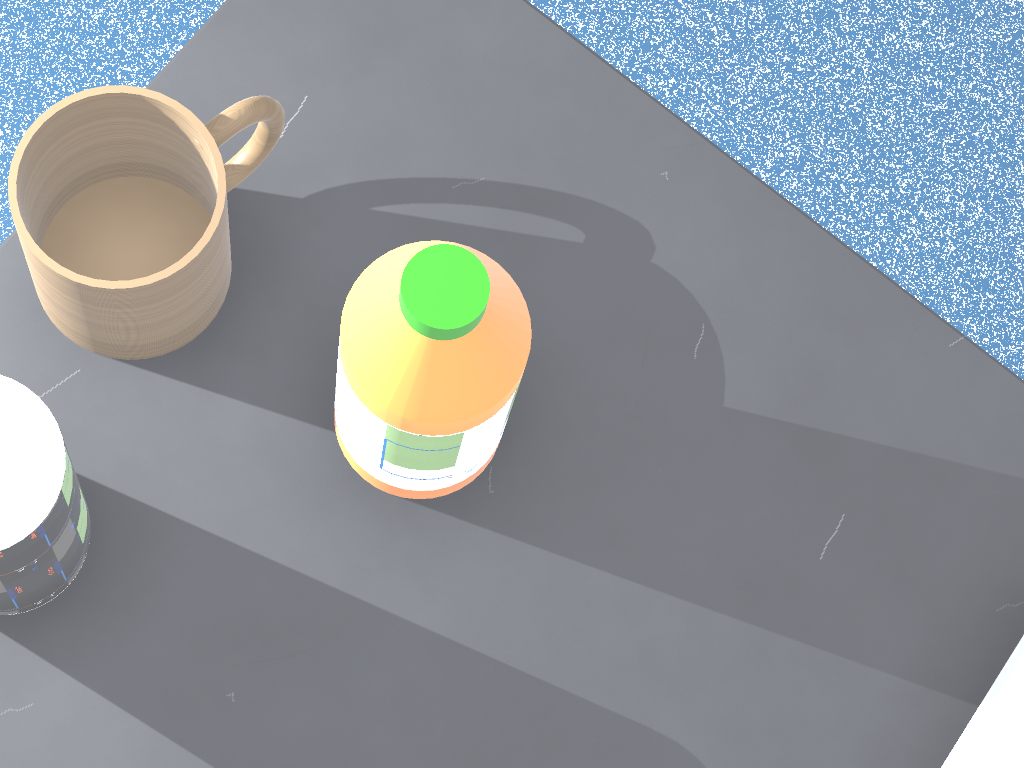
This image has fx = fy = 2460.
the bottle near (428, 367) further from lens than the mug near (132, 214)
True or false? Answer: false
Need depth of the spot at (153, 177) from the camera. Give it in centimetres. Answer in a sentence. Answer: I'd estimate 99.7 cm.
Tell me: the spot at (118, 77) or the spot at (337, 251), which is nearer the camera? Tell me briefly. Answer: The spot at (337, 251), by the look of it.
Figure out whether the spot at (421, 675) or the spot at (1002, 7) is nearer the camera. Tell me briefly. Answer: Going with the spot at (421, 675).
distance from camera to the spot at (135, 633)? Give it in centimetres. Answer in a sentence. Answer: I'd say 95.3 cm.
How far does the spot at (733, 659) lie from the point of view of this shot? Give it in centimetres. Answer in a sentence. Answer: The spot at (733, 659) sits about 97.1 cm away.
